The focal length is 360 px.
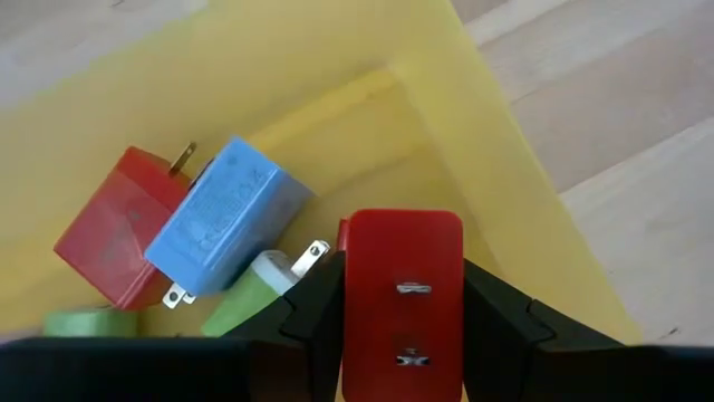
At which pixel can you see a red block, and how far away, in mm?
[403,296], 84 mm

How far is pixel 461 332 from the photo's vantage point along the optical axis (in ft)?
0.276

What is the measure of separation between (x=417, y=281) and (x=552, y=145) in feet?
0.400

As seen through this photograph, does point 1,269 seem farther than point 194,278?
Yes

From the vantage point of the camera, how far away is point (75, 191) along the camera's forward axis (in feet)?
0.605

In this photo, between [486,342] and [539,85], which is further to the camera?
[539,85]

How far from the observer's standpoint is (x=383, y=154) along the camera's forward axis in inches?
6.85

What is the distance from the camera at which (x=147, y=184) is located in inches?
5.95

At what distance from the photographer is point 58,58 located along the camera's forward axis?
0.194 meters

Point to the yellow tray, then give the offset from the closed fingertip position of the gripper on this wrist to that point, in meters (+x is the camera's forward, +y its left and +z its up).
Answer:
[334,67], offset (0.071, 0.023, 0.088)

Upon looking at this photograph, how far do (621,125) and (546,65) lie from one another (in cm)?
4.5

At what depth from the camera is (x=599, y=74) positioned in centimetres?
16.9

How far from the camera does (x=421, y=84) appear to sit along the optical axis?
0.577ft

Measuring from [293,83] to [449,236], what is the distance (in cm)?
13.0

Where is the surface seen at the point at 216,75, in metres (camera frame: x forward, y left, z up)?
(0.185, 0.074, 0.067)

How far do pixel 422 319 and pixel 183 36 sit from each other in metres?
0.190

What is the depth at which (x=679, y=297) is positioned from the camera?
0.156 meters

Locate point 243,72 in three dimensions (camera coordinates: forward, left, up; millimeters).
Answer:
(184, 60, 68)

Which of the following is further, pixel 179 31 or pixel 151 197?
pixel 179 31
